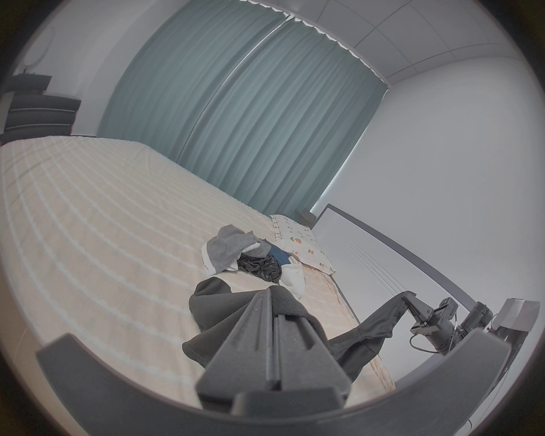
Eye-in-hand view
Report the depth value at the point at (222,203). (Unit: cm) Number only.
106.7
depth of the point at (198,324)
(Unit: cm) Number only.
24.8
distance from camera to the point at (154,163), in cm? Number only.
90.6
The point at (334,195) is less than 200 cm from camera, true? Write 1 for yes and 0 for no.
1
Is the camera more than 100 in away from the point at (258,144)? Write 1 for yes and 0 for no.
0
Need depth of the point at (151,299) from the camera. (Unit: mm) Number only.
249
